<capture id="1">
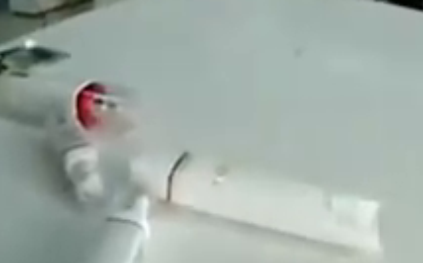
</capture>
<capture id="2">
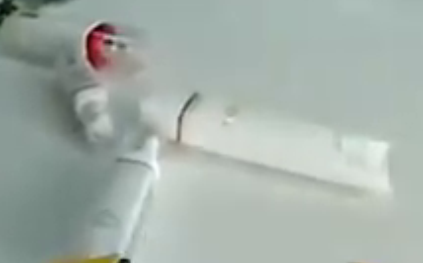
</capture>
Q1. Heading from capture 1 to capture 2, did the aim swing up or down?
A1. down

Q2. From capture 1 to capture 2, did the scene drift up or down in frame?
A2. up

